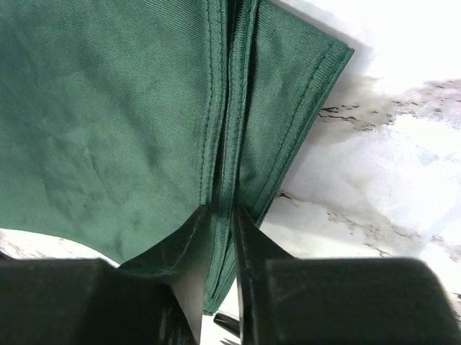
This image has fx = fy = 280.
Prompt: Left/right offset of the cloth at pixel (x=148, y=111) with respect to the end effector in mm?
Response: For the cloth at pixel (x=148, y=111): 34 millimetres to the left.

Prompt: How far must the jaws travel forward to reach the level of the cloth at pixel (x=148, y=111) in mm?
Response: 29 millimetres ahead.

